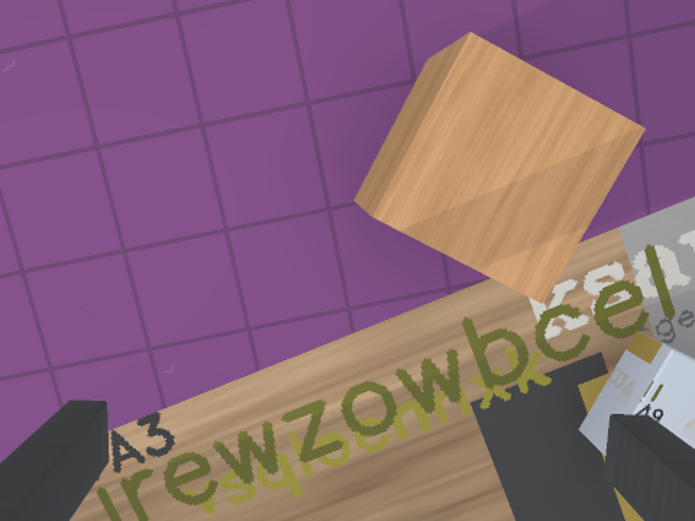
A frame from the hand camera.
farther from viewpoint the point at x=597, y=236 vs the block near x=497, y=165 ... point at x=597, y=236
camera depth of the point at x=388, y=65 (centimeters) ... 22
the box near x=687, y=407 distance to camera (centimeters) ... 23
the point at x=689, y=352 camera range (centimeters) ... 25
